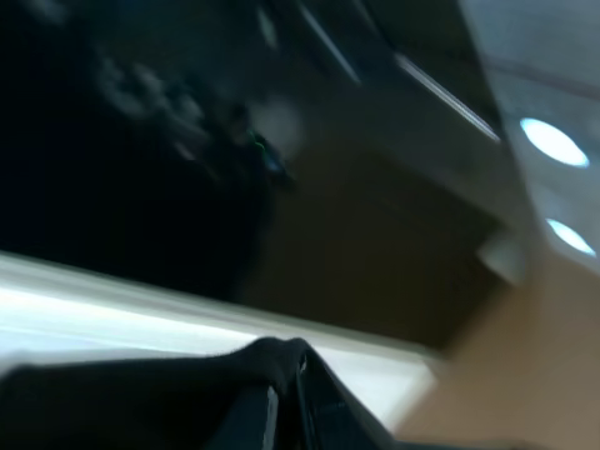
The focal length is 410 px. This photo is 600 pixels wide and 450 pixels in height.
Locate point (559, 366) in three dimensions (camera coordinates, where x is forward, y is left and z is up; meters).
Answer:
(0.805, -0.509, -0.279)

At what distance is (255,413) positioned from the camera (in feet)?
0.207

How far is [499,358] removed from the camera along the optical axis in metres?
0.863

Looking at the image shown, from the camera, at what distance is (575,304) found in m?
0.822

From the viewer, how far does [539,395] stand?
806mm

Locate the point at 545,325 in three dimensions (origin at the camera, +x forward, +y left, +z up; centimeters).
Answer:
(83.8, -50.2, -20.6)

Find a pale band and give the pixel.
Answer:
(73, 311)

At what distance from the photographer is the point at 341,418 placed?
0.203 ft

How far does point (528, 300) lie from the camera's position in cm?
86.7

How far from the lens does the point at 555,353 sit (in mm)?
815

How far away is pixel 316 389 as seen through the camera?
71 mm
